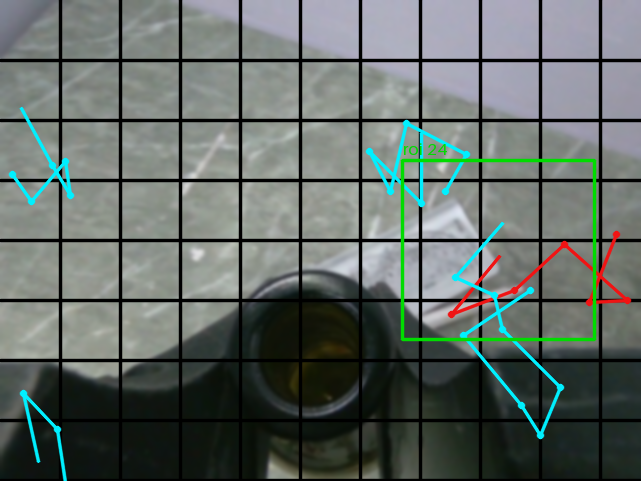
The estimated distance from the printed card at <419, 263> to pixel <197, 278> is 20.0 cm.
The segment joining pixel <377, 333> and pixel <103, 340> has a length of 36.3 cm.
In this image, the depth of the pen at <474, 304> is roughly 37.2 cm.
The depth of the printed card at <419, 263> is 39.0 cm.
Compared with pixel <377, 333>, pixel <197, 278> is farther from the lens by 31.5 cm.
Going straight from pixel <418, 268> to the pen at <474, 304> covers 5.8 cm.
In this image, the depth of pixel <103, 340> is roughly 38.2 cm.
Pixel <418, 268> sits 38.9 cm from the camera.
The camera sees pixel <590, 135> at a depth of 42.9 cm.
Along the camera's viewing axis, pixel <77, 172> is 44.6 cm out.
